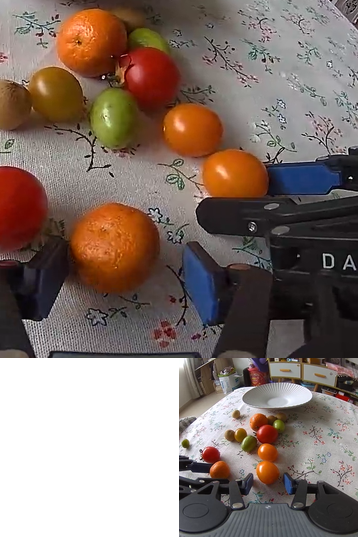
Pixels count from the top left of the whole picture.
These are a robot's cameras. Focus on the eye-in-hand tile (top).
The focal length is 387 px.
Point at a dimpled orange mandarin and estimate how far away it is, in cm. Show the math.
Position in the image: (114, 248)
Endpoints: (70, 234), (156, 262)
Apparent size = √((156 - 70)² + (262 - 234)²) = 90 px
Physical size ≈ 3.6 cm
Distance = focal length × physical size / apparent size = 387 × 3.6 / 90 = 15.5 cm
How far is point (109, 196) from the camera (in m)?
0.19
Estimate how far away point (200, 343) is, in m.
0.15
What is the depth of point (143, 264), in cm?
14.3
